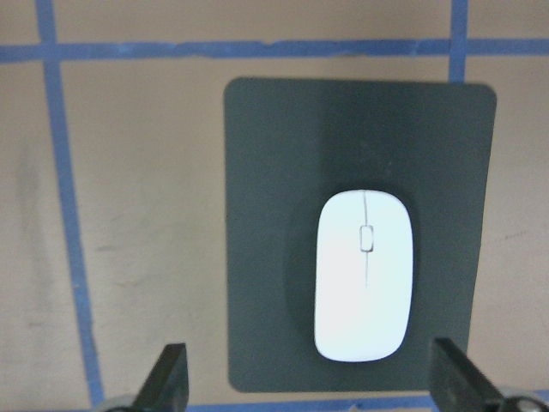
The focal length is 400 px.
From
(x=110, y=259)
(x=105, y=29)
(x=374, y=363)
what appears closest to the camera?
(x=105, y=29)

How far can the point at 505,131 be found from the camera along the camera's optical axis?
24.0cm

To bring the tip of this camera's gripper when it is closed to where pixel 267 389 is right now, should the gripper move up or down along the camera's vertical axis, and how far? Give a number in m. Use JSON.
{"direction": "down", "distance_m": 0.065}

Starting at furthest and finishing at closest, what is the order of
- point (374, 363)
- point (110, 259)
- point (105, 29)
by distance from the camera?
point (374, 363)
point (110, 259)
point (105, 29)

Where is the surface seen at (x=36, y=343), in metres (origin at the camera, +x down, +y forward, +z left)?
(0.090, 0.253, 0.156)

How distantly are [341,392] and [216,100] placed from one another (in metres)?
0.208

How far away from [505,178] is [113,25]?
248mm

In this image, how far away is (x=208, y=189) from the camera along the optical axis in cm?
23.9

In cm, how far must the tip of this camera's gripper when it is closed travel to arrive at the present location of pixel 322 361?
11.5

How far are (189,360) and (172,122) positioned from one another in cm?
15.3

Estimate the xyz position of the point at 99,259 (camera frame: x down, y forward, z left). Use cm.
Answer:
(3.5, 24.4, 11.1)

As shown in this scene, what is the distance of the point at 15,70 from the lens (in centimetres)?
22.2

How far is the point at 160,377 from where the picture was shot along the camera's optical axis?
120 mm

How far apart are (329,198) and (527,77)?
0.137 m

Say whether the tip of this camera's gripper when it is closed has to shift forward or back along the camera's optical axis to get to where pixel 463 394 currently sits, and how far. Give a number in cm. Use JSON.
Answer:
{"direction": "back", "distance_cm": 4.1}

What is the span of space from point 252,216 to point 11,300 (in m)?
0.160

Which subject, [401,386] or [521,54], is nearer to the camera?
[521,54]

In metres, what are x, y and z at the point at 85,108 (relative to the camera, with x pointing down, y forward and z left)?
(-0.055, 0.228, 0.112)

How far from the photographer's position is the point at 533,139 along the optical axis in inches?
9.51

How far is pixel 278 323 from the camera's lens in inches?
10.12

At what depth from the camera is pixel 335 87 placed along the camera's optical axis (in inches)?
9.09

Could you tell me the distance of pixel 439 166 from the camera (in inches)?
9.52

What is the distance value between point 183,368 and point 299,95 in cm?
15.9

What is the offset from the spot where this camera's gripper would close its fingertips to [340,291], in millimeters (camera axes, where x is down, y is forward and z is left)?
(-5, 88, -27)

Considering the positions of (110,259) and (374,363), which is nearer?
(110,259)

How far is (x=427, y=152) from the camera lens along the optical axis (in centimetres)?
24.0
